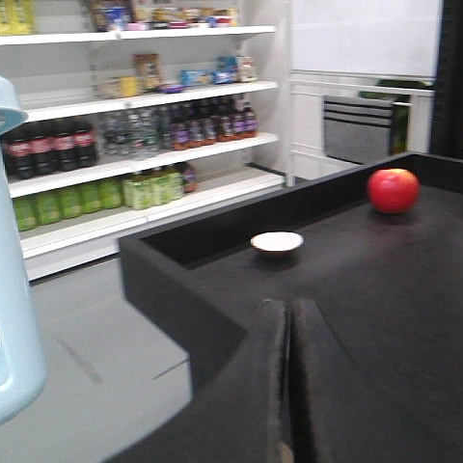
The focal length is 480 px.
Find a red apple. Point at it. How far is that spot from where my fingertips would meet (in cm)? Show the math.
Where the fingertips would meet: at (287, 335), depth ~ 12.0 cm
Red apple: at (392, 187), depth ~ 91.7 cm
Ahead = object depth - fingertip depth = 91.7 - 12.0 = 79.7 cm
Right of the fingertips ~ 20.2 cm
Down from the fingertips ~ -8.6 cm
Distance = sqrt(ahead**2 + right**2 + down**2) = sqrt(79.7**2 + 20.2**2 + (-8.6)**2) = 82.7 cm
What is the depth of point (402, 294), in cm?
67.2
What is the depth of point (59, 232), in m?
2.331
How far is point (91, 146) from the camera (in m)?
2.397
